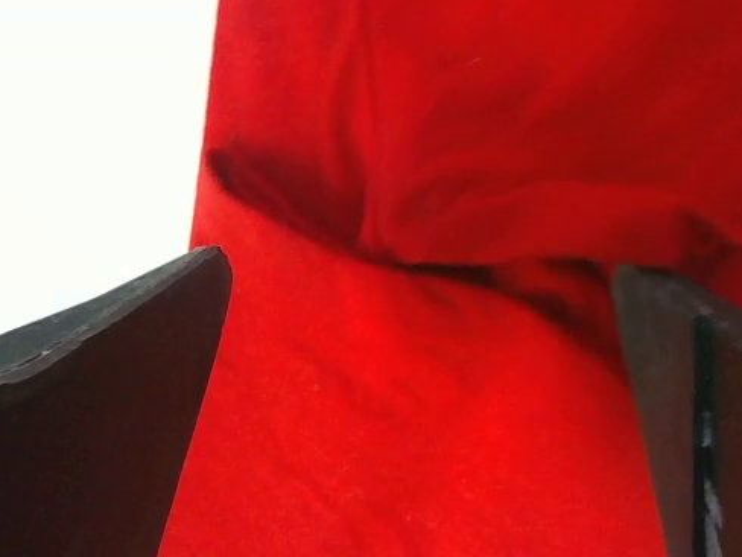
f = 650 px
### How far should the hand move laterally to line up with the red cloth at (697, 47)?
6.3 centimetres to the right

### What distance is the red cloth at (697, 47) from the camera at?
14.5 centimetres

